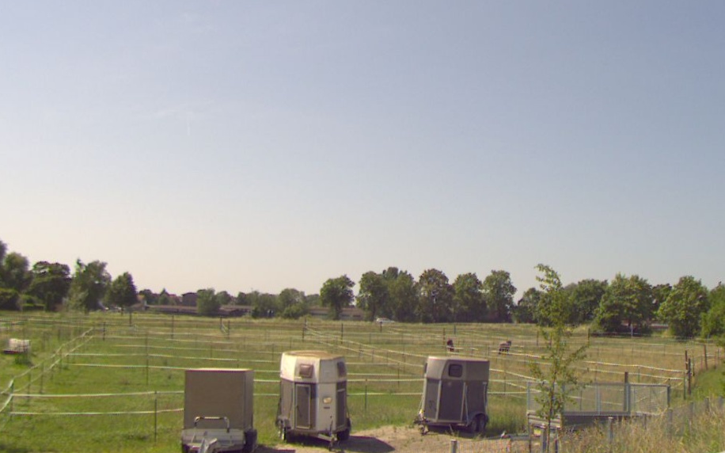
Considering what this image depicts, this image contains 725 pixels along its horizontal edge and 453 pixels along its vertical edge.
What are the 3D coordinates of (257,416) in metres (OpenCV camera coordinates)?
(-3.68, 6.47, 27.59)

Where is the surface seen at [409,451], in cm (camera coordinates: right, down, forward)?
(147, 664, 2368)

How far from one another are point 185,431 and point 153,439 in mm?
4133

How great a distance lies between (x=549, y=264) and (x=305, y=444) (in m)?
12.1

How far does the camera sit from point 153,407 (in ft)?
95.7

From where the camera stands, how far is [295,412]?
2452 centimetres

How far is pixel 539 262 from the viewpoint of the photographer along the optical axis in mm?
15410

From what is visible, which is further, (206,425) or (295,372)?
(295,372)

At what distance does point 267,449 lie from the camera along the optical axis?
23.3 metres

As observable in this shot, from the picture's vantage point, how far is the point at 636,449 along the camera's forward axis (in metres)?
15.4

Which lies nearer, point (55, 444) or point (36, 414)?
point (55, 444)

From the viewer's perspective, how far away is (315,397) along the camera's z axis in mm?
24050

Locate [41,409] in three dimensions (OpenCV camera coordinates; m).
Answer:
(-11.82, 6.50, 29.29)

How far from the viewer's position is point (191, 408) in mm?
21290

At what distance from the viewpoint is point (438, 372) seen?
2814 cm

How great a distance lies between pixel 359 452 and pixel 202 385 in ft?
16.7

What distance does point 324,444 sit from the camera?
24.2 m

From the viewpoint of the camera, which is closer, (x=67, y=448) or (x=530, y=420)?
(x=67, y=448)

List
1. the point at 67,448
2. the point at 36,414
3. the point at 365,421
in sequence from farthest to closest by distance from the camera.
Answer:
the point at 365,421 → the point at 36,414 → the point at 67,448

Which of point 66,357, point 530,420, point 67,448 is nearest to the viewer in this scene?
point 67,448

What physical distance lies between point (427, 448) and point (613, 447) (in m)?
10.1

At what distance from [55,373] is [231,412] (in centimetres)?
2573

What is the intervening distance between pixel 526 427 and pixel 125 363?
102 ft
